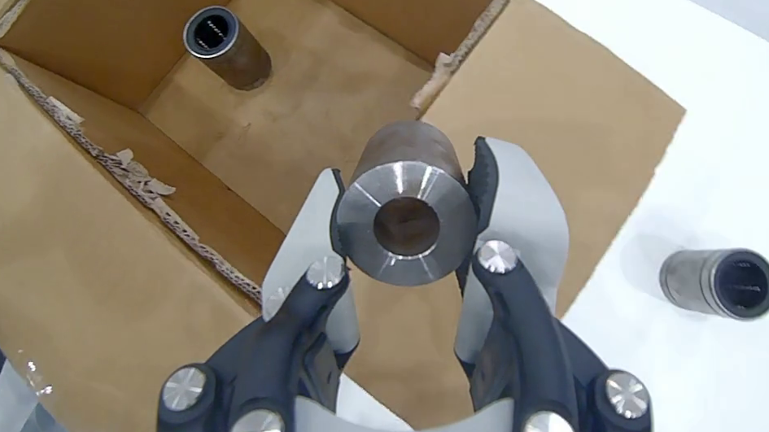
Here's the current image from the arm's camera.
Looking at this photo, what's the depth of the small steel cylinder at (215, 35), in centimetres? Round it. About 36 cm.
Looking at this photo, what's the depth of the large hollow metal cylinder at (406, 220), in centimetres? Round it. About 10 cm.
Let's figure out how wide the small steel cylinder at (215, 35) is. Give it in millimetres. 49 mm
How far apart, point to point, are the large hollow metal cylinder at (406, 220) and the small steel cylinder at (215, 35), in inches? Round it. Roughly 14 in in a straight line.
